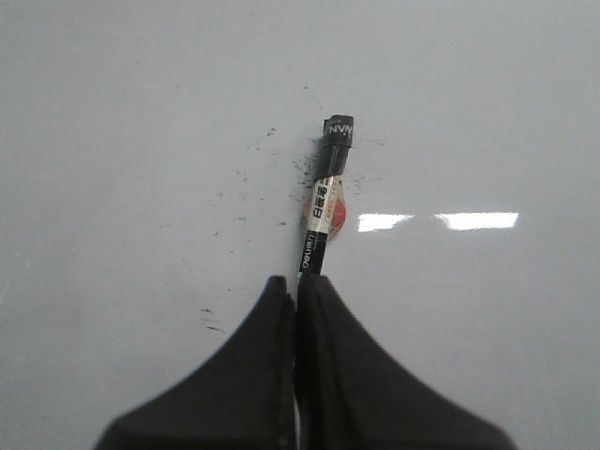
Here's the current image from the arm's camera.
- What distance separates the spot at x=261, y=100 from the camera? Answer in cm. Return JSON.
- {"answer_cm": 34.5}
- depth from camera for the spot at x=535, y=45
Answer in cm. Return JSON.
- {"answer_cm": 33.3}
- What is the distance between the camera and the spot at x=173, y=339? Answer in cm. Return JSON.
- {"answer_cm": 33.5}
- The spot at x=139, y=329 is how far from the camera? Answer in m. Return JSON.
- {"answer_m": 0.338}
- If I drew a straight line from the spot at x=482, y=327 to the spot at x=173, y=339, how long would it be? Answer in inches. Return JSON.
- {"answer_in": 8.6}
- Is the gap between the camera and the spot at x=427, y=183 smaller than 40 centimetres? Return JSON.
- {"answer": true}
